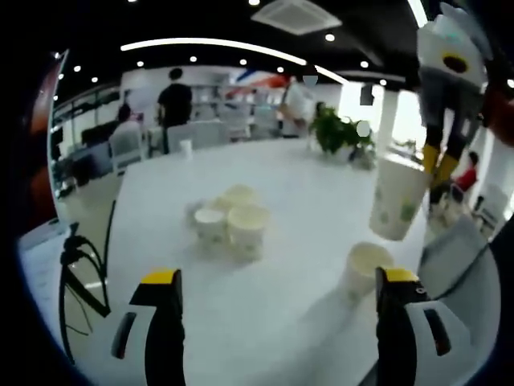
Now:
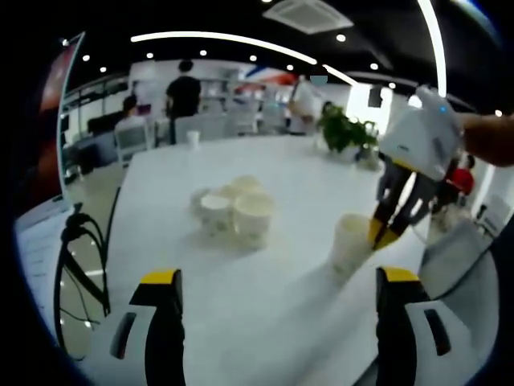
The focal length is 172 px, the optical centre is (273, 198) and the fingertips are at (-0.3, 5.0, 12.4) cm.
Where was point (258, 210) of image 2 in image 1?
[252, 222]
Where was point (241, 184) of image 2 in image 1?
[234, 195]
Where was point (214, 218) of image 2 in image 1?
[209, 232]
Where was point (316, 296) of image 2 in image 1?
[317, 305]
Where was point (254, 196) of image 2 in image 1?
[247, 208]
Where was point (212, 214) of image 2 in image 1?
[207, 228]
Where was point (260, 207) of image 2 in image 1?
[254, 218]
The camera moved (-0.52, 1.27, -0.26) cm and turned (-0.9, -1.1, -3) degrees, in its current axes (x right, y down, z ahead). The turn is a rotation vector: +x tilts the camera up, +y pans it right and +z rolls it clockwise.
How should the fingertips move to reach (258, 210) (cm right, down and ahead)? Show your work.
Match in image 1: (252, 222)
Lens distortion: small
Corrected for the turn = (252, 222) rotated by (0.9, 1.1, 3) degrees = (254, 218)
Parallax in y = 218 - 210 = 8 px, too small to triangulate
Depth by eye ≈ 27.6 cm
Right of the camera = (x - centre x) · depth / focal length = (258 - 273) · 27.6 / 172 = -2.4 cm
Down from the camera = (y - centre y) · depth / focal length = (210 - 198) · 27.6 / 172 = 1.9 cm
Offset = (right, down, depth) - fingertips = (-2.4, 1.9, 27.6) - (-0.3, 5.0, 12.4) = (-2.1, -3.1, 15.2) cm
Would the fingertips close on that exact spot? no
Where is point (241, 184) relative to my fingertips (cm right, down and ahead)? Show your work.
Match in image 1: (234, 195)
Lens distortion: small
Corrected for the turn = (234, 195) rotated by (0.9, 1.1, 3) degrees = (238, 190)
Parallax in y = 190 - 184 = 6 px, too small to triangulate
Depth by eye ≈ 34.6 cm
Right of the camera ≈ -6.7 cm
Down from the camera ≈ -2.8 cm
Offset = (right, down, depth) - fingertips = (-6.7, -2.8, 34.6) - (-0.3, 5.0, 12.4) = (-6.4, -7.8, 22.2) cm
Would the fingertips close on that exact spot? no
